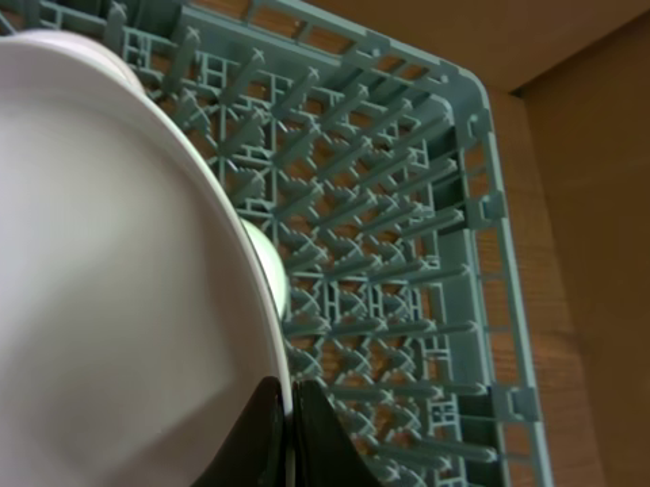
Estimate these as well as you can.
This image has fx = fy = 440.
Q: Let me know the depth of the surface at (500, 256). No need to be exact. Write numbers in words.
A: Forty-four centimetres
Q: Relative to the camera, is the surface at (240, 163) nearer than the surface at (75, 140)?
A: No
Q: Let me check the distance from the surface at (137, 456) to the surface at (75, 140). No need to be exact. Write numbers in words.
A: Nine centimetres
Q: The surface at (84, 437) and the surface at (276, 94): which is further from the camera?
A: The surface at (276, 94)
Q: I want to know how far the surface at (214, 34) is from the camera. No need to be exact. Write numbers in words.
A: Thirty-eight centimetres
